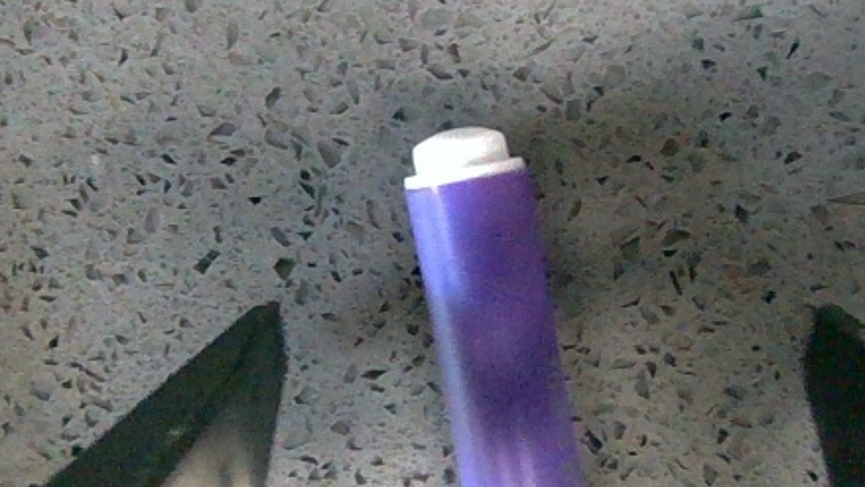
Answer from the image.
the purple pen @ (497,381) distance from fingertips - 9 mm
